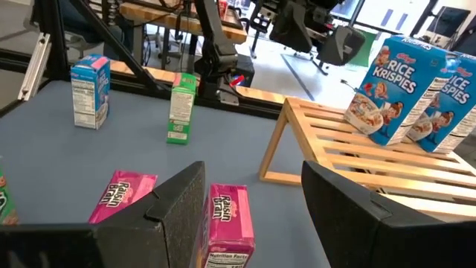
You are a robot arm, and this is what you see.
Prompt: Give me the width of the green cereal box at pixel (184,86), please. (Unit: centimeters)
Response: 3.7

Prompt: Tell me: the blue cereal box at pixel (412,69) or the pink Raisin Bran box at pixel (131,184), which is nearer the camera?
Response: pink Raisin Bran box

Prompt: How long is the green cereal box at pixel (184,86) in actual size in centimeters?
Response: 13.5

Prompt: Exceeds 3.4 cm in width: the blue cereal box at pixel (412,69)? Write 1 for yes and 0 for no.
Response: 1

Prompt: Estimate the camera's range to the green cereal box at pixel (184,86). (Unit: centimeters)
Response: 42.7

